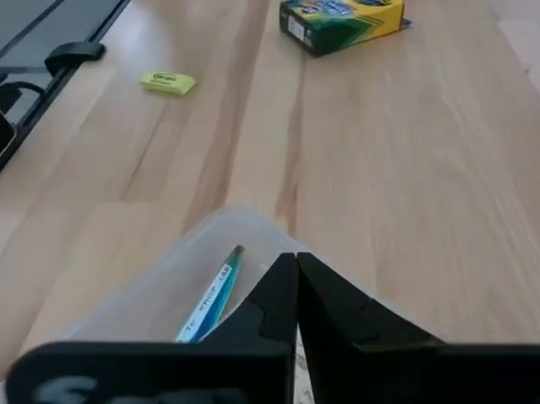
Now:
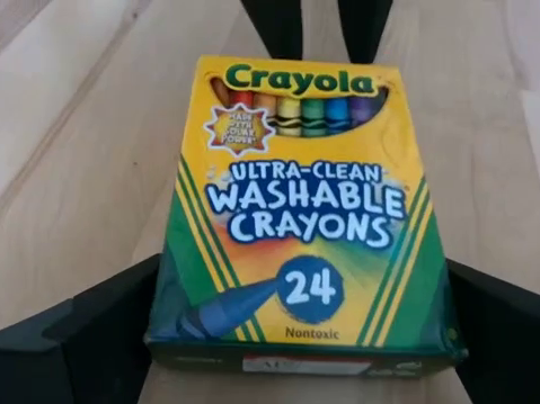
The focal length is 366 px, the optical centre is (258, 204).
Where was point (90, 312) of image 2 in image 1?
on the gripper
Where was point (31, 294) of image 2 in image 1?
[335, 100]
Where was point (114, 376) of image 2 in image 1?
on the gripper
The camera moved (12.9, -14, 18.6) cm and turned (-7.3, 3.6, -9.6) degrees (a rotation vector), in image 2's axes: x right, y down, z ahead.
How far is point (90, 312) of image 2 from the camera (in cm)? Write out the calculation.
Match in image 1: it moves with the camera, so can't triangulate
Depth by eye ≈ 6.8 cm
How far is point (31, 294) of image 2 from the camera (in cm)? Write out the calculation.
Match in image 1: (335, 100)
Lens distortion: small
Without the rotation = (335, 100) rotated by (7.3, -3.6, 9.6) degrees = (335, 62)
Disparity in x = 335 - 31 = 304 px
Pixels from centre = 335 - 258 = 77 px
Depth = (focal length × move right - pixels from centre × move ahead) / disparity = (366 × 12.9 - 77 × 18.6) / 304 = (4721.4 - 1432.2) / 304 = 3289.2 / 304 = 10.8 cm
